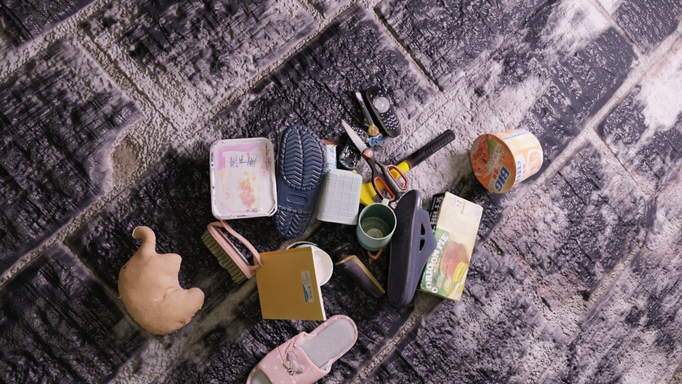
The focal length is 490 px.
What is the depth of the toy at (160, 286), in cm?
99.4
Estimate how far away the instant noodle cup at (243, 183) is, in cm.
105.9
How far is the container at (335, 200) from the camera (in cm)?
109.2
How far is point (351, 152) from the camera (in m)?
1.140
